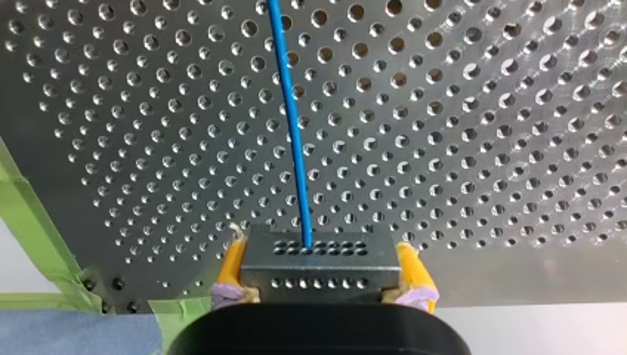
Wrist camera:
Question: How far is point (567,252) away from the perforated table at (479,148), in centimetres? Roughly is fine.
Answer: 11

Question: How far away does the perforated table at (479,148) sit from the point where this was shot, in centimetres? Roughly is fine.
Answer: 28

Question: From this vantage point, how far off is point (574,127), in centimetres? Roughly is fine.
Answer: 27

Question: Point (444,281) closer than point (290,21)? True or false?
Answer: False

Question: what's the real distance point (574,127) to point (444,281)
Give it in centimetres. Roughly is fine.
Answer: 15

